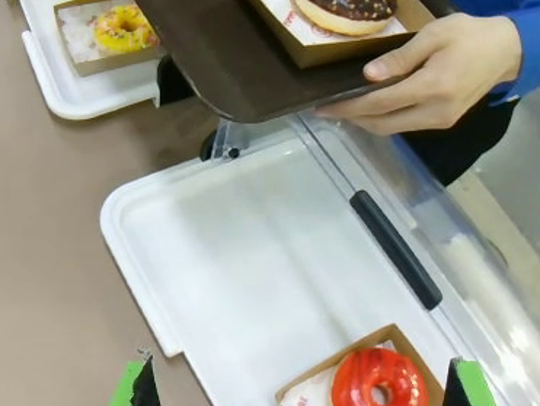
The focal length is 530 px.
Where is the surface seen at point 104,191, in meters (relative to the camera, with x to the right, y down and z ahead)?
(-0.178, -0.013, 0.548)

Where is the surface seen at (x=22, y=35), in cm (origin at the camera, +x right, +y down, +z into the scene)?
(-32.4, -22.1, 61.6)

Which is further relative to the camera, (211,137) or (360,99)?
(211,137)

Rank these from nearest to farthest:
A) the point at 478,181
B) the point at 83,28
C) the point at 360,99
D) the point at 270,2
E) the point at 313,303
the point at 360,99 → the point at 270,2 → the point at 313,303 → the point at 83,28 → the point at 478,181

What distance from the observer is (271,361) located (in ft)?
1.562

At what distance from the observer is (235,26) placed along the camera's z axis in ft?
1.357

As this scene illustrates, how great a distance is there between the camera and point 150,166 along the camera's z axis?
57.6 cm

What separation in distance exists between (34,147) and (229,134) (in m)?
0.231

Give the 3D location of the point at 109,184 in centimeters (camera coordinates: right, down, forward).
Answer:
(-17.3, -2.1, 55.4)

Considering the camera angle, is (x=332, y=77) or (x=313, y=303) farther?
(x=313, y=303)

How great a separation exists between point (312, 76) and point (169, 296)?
0.805 ft

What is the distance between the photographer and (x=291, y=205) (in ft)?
1.885

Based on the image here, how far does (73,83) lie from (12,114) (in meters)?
0.084

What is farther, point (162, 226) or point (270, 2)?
point (162, 226)

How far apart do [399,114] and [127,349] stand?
315 millimetres

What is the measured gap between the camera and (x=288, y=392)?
45.4 cm

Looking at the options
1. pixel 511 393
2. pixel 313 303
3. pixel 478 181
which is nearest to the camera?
pixel 511 393

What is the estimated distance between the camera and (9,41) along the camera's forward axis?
644 millimetres

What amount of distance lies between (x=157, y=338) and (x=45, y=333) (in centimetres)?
11.2

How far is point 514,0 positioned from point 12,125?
2.047ft

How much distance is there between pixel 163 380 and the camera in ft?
1.484

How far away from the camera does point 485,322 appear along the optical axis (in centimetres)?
33.1

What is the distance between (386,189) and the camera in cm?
37.8
